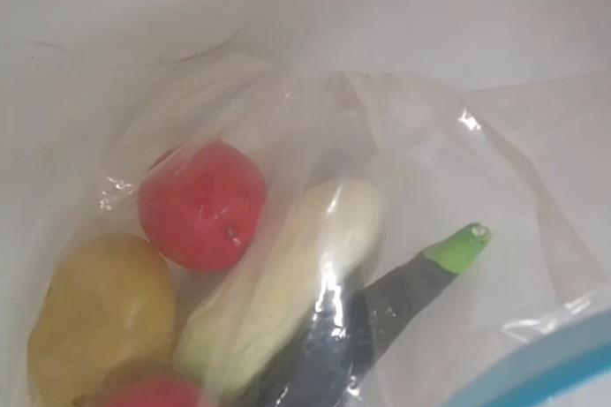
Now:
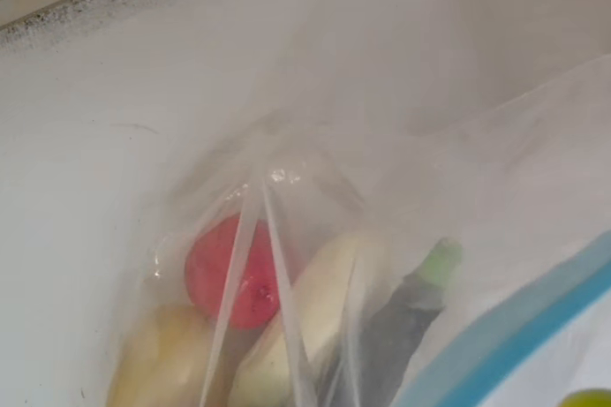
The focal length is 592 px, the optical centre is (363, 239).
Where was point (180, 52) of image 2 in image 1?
out of view
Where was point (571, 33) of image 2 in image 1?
out of view
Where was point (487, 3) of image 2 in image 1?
out of view
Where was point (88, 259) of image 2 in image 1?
out of view
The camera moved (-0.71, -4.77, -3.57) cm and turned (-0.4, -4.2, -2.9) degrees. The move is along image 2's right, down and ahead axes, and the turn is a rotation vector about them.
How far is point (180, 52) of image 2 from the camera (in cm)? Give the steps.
In image 1: out of view, so can't triangulate
Estimated depth ~ 39.5 cm
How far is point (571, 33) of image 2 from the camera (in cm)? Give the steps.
In image 1: out of view, so can't triangulate
Estimated depth ~ 37.0 cm
